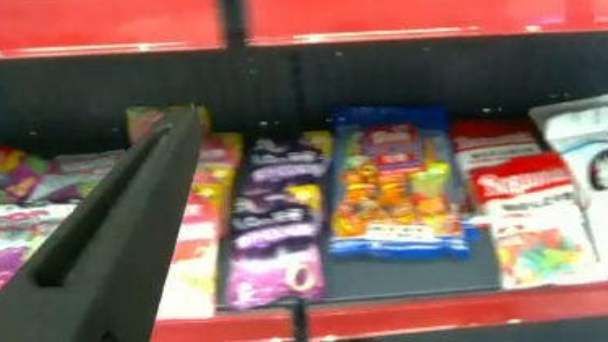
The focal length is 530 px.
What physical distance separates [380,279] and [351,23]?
1.270 feet

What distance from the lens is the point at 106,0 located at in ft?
1.039

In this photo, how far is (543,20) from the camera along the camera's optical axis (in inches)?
11.87

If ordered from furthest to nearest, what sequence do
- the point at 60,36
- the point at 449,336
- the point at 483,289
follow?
the point at 449,336, the point at 483,289, the point at 60,36

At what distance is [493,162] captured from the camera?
0.684 metres

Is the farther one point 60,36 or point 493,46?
point 493,46

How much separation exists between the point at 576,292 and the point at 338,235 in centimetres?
28.8

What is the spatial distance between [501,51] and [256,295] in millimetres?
454

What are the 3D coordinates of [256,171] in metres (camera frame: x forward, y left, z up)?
(0.740, 0.061, 0.000)

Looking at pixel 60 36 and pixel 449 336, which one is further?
pixel 449 336

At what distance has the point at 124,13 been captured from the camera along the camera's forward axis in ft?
1.047

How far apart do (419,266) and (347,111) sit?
0.247m

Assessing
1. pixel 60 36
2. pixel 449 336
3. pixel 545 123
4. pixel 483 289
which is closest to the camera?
pixel 60 36

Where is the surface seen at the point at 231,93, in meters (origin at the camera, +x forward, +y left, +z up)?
(0.761, 0.099, 0.108)

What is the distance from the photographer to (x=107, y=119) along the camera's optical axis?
80.5cm

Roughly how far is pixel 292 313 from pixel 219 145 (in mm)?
267

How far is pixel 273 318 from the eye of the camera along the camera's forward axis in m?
0.623

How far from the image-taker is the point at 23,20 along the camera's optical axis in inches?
12.77

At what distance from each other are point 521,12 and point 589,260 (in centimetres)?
42.0

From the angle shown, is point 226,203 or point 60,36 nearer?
point 60,36

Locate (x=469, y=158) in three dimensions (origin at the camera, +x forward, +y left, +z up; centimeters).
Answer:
(70.8, -22.5, 1.7)

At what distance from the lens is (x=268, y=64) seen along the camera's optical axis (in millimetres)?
725

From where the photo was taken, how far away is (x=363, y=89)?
2.463 ft
